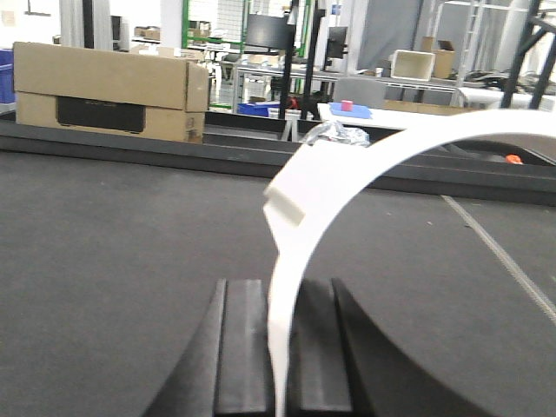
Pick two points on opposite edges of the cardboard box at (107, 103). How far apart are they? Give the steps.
True size ≈ 20.9 cm
Edge pixels: (104, 132), (113, 52)
Size in pixels = √((113 - 104)² + (132 - 52)²) = 81 px
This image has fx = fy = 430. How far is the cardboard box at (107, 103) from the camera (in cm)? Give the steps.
Distance = focal length · true size / size in pixels = 430 · 20.9 / 81 = 111.0 cm
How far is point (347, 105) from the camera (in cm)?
272.3
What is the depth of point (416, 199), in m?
1.122
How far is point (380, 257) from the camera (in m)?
0.803
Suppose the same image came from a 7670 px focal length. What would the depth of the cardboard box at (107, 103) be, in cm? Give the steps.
Distance = focal length · true size / size in pixels = 7670 · 20.9 / 81 = 1979.0 cm
